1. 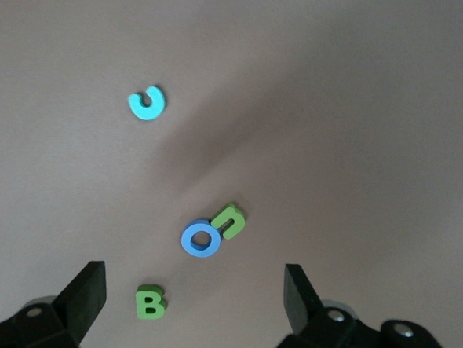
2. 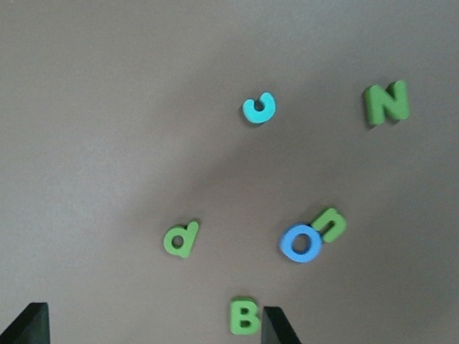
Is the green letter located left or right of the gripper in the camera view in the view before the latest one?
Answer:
left
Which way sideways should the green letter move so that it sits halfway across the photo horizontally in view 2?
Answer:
left
